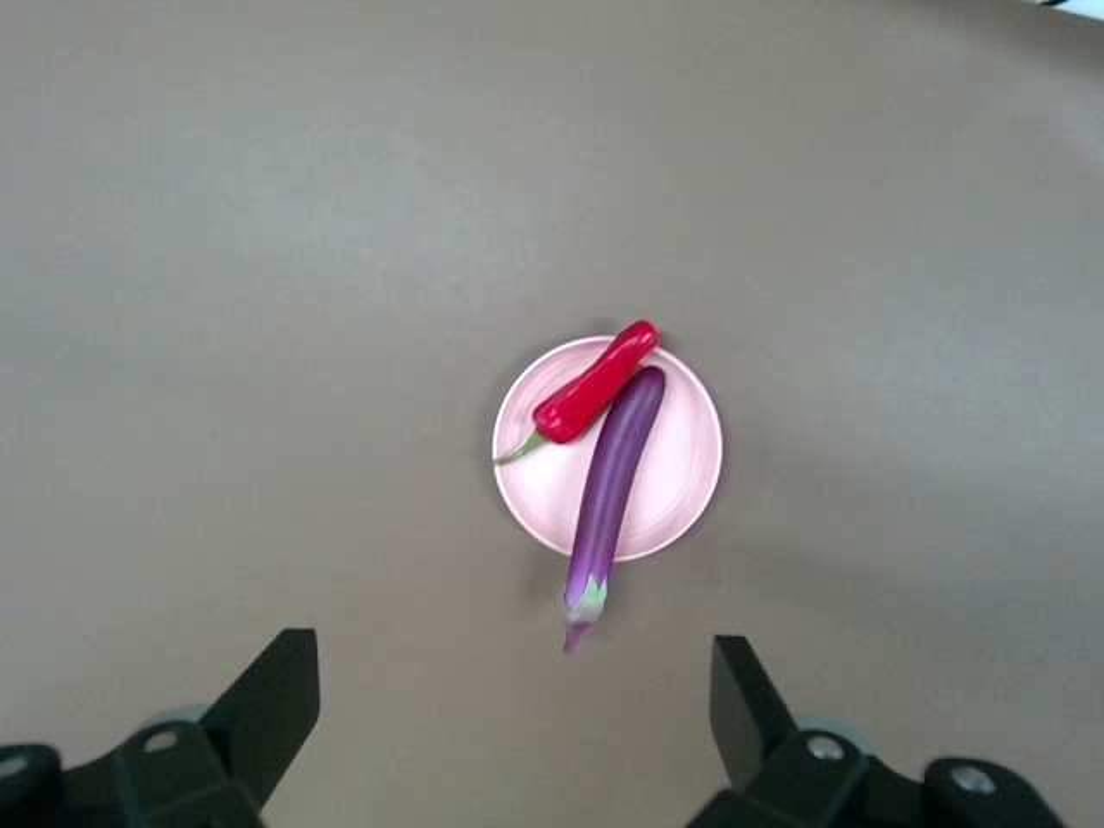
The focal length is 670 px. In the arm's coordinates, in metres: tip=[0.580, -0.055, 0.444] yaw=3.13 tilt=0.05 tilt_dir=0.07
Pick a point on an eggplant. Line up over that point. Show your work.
Eggplant: pixel (633, 409)
Spot straight below the gripper: (569, 445)
Error right in the picture: about 0.055 m
Error up in the picture: about 0.035 m
Picture right, in the arm's axes = (cos(yaw), sin(yaw)) = (cos(3.13), sin(3.13)) = (-1.000, 0.012)
Picture up, in the arm's axes = (-sin(yaw), cos(yaw)) = (-0.012, -1.000)
Move = error right * picture right + error up * picture up = 0.055 * (-1.000, 0.012) + 0.035 * (-0.012, -1.000) = (-0.055, -0.034) m
New position = tip + move = (0.580, -0.055) + (-0.055, -0.034) = (0.525, -0.089) m
Distance to move = sqrt((-0.055)^2 + (-0.034)^2) = 0.065 m
Lined up to begin with (within 0.02 m)? 0.065 >= 0.02, so no
